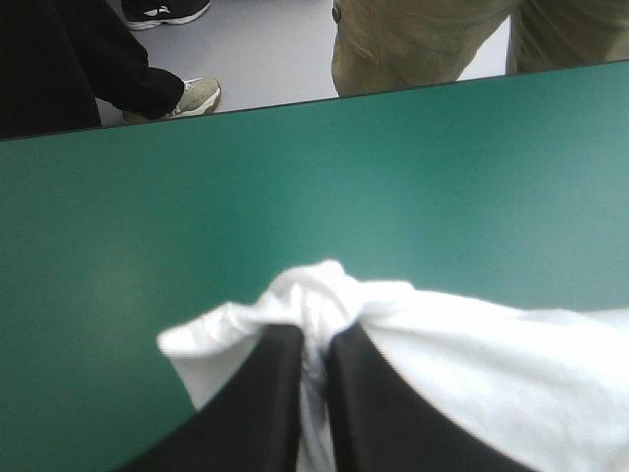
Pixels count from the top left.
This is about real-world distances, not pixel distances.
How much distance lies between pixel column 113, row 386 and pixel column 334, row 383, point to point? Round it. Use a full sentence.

The estimated distance from pixel column 334, row 383 to pixel column 113, row 386 is 18 cm.

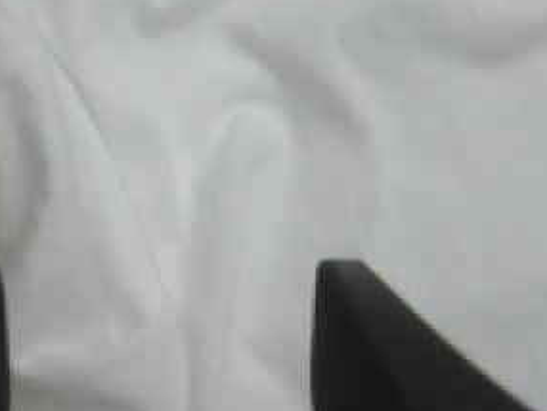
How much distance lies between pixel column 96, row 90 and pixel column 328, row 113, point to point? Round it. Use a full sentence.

The estimated distance from pixel column 328, row 113 to pixel column 96, row 90 is 7 cm.

